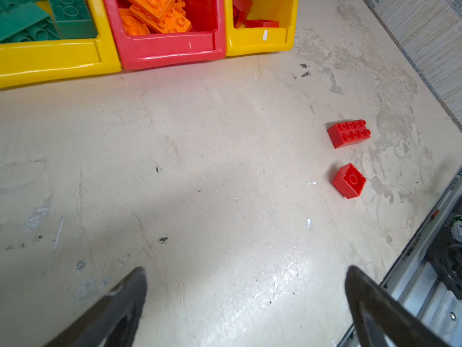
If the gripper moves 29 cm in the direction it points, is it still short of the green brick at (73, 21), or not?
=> No.
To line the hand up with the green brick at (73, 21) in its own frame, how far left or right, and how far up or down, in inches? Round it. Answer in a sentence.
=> The alignment correction needed for the green brick at (73, 21) in the gripper's own frame is 7 in to the left and 4 in up.
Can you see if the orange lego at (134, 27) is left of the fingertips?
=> Yes.
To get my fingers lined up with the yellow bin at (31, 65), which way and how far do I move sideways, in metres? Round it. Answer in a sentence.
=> In the left-right direction, the yellow bin at (31, 65) is displaced from the claw by 0.18 m to the left.
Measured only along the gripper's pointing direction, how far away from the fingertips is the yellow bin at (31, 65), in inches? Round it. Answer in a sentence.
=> The approach depth from the fingertips to the yellow bin at (31, 65) is about 5 in.
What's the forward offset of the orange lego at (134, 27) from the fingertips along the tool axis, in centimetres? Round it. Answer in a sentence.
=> Looking down the gripper's axis, the fingertips are behind the orange lego at (134, 27) by 22 cm.
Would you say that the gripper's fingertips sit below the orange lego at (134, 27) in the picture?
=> Yes.
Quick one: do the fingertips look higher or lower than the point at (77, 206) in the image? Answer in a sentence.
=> In the image, the fingertips appear lower than the point at (77, 206).
